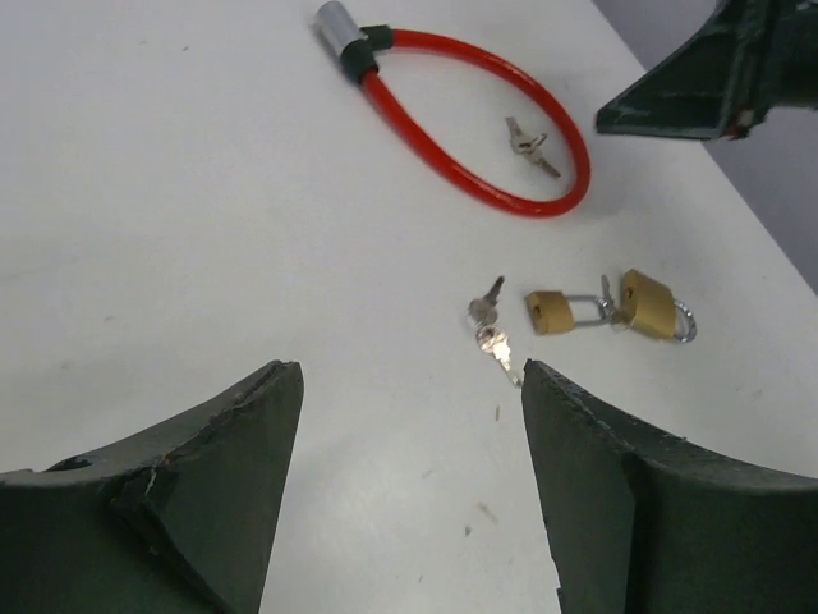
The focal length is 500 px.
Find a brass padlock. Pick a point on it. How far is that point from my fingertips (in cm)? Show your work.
Where the fingertips would meet: at (409, 373), depth ≈ 14.9 cm
Brass padlock: at (648, 303), depth ≈ 38.0 cm
Ahead = object depth - fingertip depth = 38.0 - 14.9 = 23.1 cm
Right of the fingertips ≈ 18.2 cm
Down from the fingertips ≈ -2.4 cm
Straight-line distance = √(ahead² + right² + down²) = √(23.1² + 18.2² + (-2.4)²) = 29.5 cm
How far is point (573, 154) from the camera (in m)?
0.446
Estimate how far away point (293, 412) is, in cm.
14.6
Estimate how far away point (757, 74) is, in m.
0.303
